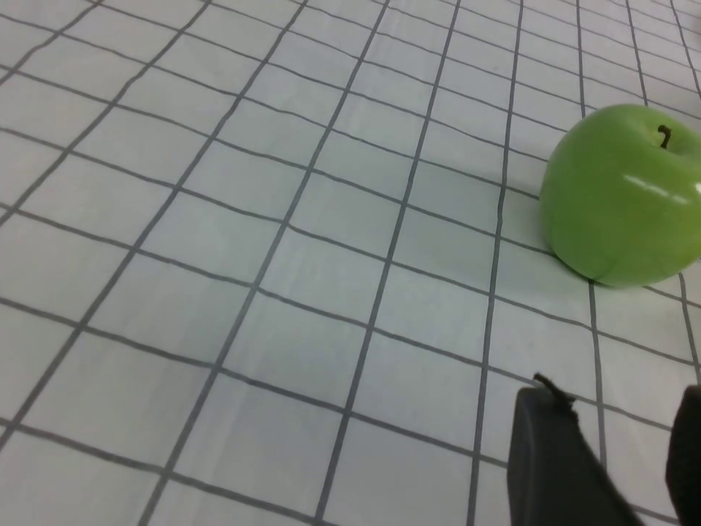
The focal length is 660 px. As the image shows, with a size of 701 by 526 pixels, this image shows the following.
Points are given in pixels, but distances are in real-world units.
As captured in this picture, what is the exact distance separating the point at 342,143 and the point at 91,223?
132 millimetres

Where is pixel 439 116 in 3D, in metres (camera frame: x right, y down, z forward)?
(0.052, -0.085, 0.381)

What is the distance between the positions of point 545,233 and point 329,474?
16.4 cm

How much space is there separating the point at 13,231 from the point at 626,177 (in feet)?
0.802

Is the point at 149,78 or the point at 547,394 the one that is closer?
the point at 547,394

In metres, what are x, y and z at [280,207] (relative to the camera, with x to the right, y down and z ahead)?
(-0.032, -0.025, 0.296)

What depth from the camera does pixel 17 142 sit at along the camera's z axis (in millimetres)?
285

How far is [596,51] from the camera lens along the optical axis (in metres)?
0.501

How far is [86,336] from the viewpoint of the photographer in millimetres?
231

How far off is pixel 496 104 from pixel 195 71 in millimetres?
181

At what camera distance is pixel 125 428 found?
0.693 feet

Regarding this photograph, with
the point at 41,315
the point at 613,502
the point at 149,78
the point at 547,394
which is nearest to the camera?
the point at 613,502

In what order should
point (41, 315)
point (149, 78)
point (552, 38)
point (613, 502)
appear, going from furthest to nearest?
point (552, 38)
point (149, 78)
point (41, 315)
point (613, 502)

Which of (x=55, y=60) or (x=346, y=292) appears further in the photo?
(x=55, y=60)

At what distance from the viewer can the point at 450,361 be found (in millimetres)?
261

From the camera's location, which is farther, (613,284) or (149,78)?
(149,78)

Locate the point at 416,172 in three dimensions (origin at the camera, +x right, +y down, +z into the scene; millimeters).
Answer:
(34, -46, 338)

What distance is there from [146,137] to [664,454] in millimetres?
259

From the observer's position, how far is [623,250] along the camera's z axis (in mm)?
286

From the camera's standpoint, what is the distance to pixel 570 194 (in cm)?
29.0

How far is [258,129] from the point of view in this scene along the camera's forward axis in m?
0.330

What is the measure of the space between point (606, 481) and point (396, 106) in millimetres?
312

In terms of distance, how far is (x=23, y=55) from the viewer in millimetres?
324
